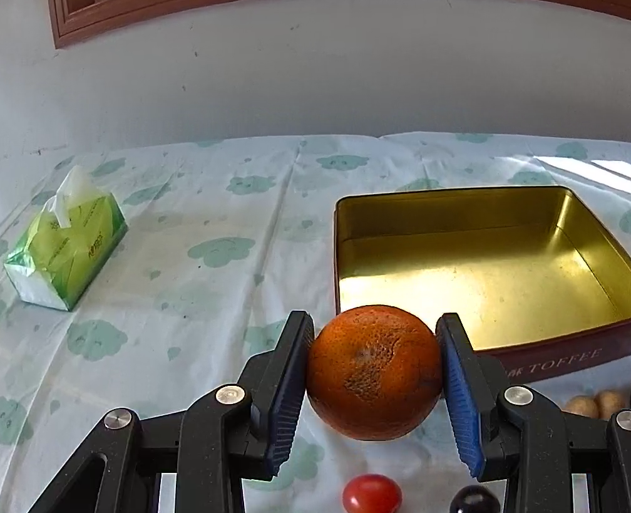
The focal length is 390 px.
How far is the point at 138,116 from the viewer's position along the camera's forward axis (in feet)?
2.387

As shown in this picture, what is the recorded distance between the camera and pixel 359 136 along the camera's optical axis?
1.786ft

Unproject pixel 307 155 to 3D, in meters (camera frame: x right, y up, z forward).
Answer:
(-0.013, 0.138, 0.518)

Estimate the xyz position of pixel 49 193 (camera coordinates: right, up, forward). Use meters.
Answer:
(-0.456, 0.092, 0.532)

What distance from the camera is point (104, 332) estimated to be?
0.307 metres

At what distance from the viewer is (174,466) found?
0.245ft

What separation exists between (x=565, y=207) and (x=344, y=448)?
1.004ft

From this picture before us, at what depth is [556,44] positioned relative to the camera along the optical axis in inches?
19.76

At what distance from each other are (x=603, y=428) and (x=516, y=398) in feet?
0.077

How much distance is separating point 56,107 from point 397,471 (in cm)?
99.6

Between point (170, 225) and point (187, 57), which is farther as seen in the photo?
point (187, 57)

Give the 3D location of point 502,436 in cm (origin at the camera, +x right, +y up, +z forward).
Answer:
(3.8, -4.0, 6.9)

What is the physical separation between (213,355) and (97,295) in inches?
6.22

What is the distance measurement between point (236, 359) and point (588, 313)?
0.285 meters

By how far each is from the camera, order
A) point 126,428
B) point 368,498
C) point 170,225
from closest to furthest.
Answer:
point 126,428, point 368,498, point 170,225

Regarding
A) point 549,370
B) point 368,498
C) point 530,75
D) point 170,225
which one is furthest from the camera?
point 530,75

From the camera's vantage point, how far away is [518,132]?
0.624 metres

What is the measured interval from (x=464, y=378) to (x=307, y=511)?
0.163m

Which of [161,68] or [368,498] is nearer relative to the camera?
[368,498]

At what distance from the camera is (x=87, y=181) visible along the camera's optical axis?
35.4 cm

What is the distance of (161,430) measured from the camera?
7.9 centimetres

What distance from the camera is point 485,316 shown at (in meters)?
0.281
